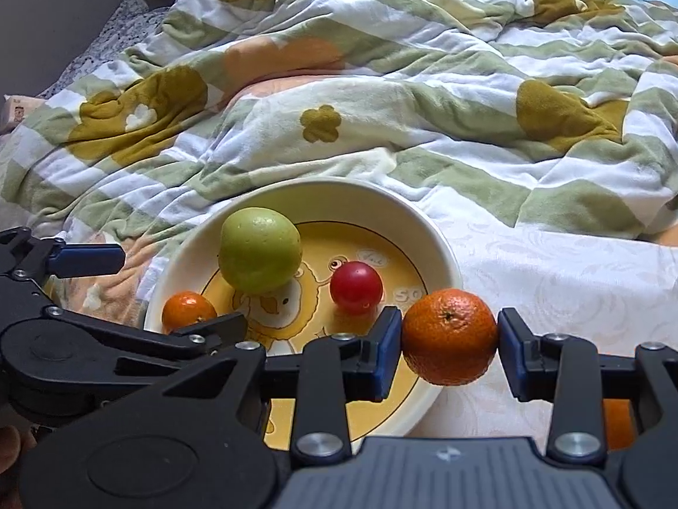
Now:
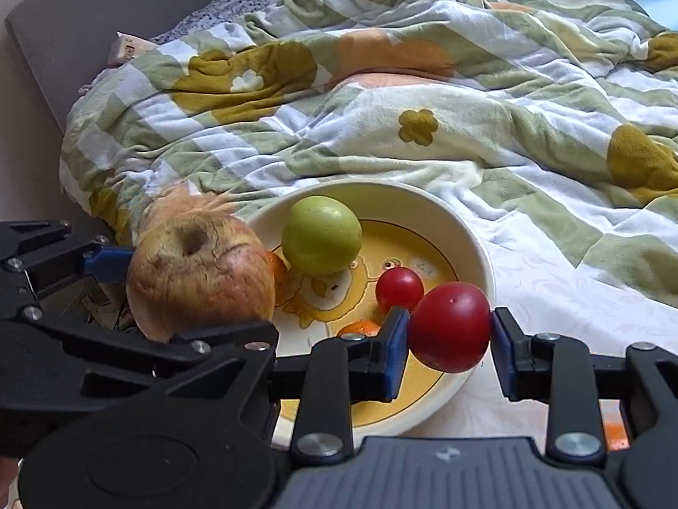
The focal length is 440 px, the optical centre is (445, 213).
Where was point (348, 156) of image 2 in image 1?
[257, 169]
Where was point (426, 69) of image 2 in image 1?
[316, 66]
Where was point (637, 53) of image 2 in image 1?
[524, 10]
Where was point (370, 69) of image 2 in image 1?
[261, 77]
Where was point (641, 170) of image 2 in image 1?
[553, 121]
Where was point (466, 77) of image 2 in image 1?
[358, 67]
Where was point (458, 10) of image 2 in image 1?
[339, 0]
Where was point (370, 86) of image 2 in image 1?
[264, 95]
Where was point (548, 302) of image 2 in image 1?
[507, 262]
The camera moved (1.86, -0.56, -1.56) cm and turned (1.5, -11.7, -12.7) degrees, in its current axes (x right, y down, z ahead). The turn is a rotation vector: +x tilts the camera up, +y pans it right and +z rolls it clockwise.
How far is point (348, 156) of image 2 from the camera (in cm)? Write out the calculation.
In image 1: (257, 169)
Lens distortion: too large to triangulate
Estimated depth ≈ 66.8 cm
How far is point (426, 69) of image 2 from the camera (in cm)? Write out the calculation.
In image 1: (316, 66)
Lens distortion: too large to triangulate
Estimated depth ≈ 79.1 cm
